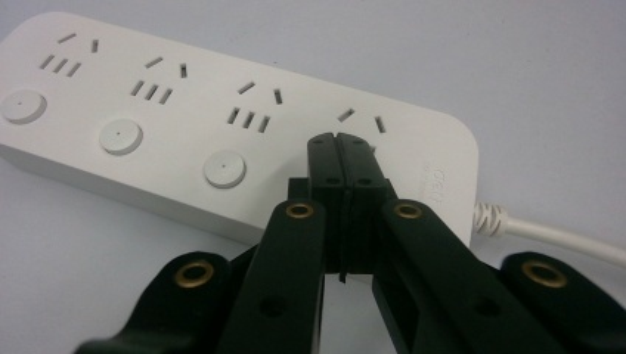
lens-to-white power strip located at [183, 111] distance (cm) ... 13
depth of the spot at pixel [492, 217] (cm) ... 12
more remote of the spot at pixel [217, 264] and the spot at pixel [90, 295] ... spot at pixel [90, 295]
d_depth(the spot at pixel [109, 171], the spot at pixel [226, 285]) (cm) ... 5
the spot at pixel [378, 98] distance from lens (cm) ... 13
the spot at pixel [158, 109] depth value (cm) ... 13
